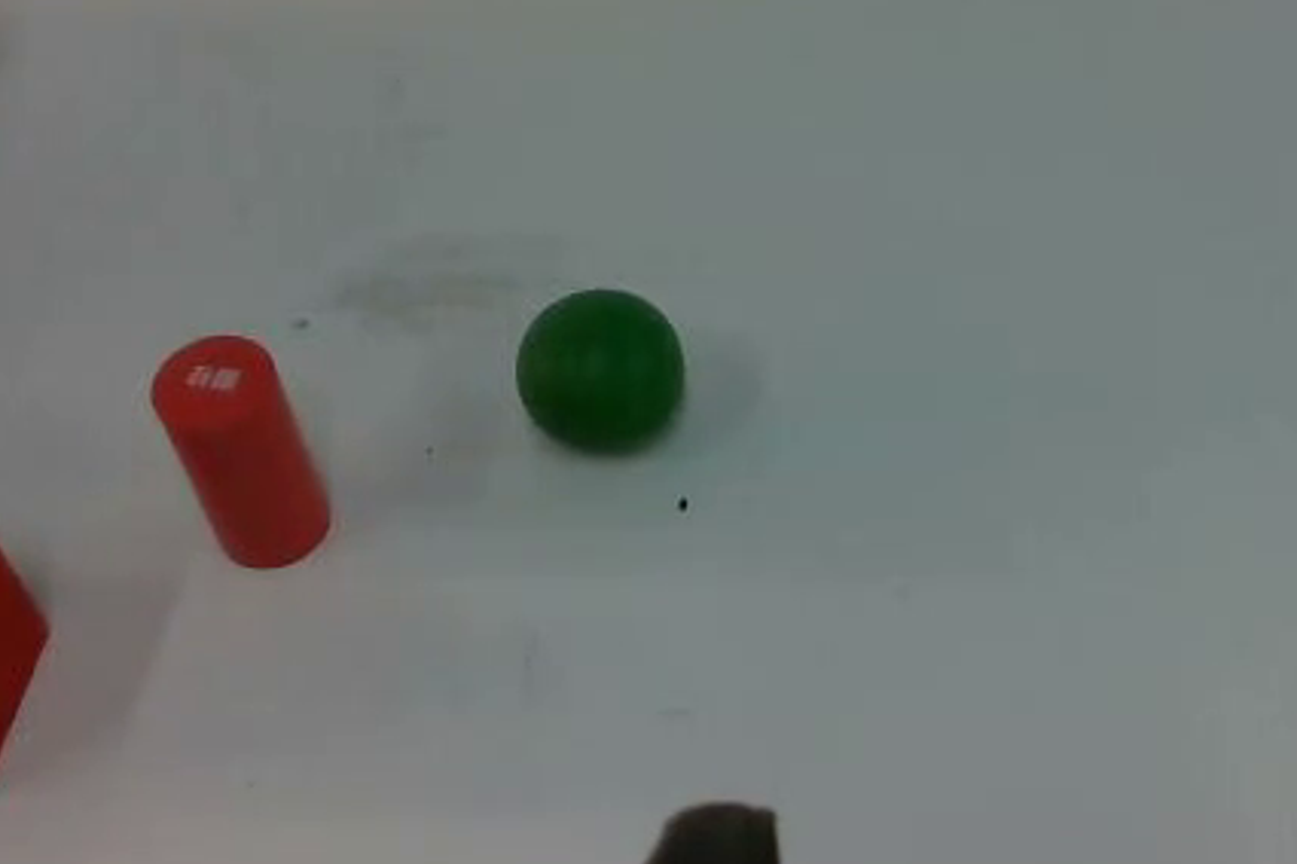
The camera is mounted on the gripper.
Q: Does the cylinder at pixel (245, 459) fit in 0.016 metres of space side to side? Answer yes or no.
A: No.
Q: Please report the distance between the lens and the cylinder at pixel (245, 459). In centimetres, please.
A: Roughly 44.1 centimetres from the viewpoint.
